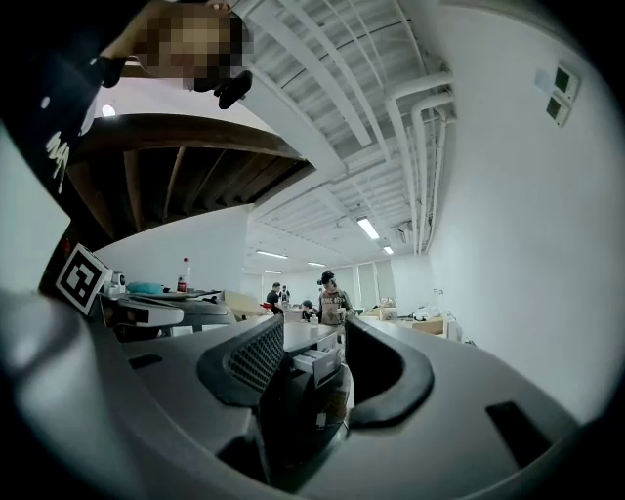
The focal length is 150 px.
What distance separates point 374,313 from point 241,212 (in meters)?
4.90

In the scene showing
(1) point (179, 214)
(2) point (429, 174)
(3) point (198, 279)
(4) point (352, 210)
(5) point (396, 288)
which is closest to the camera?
(1) point (179, 214)

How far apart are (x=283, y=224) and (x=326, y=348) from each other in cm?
280.2

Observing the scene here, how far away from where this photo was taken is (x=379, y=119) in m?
1.07

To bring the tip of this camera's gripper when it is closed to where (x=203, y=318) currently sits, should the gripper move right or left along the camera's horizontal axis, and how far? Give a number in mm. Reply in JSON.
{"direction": "left", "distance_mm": 408}

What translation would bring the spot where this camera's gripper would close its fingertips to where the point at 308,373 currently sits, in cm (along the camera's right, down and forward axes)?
(-2.0, 54.8, 45.2)

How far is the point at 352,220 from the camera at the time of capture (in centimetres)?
270.9

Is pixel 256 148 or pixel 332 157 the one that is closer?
pixel 256 148

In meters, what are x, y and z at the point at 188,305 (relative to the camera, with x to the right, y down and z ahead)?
(-0.504, 0.242, 0.464)

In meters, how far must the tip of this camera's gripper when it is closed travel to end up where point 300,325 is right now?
1.20

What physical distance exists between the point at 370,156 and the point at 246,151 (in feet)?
3.91

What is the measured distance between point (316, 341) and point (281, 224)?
9.168 feet

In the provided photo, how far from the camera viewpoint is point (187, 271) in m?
0.66

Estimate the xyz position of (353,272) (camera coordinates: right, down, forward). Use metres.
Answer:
(1.452, 1.025, 5.280)

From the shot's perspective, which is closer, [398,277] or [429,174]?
[429,174]

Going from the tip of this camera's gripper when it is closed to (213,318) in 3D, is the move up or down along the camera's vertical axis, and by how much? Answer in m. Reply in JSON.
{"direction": "down", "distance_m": 0.241}

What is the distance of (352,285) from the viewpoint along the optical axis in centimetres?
540.8

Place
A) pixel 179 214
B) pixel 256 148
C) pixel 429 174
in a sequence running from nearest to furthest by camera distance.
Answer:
pixel 256 148 < pixel 179 214 < pixel 429 174

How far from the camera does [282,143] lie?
1.08 meters

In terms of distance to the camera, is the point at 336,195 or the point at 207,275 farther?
the point at 336,195

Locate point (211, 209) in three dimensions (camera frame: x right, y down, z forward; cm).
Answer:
(-128.0, -44.8, 159.6)

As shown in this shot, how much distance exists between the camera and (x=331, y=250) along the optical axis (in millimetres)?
5048

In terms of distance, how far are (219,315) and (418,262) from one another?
5.67 m

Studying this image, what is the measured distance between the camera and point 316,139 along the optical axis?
110.5 centimetres

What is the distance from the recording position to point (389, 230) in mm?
3640

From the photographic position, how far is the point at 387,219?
311.3 cm

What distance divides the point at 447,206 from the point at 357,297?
4422 millimetres
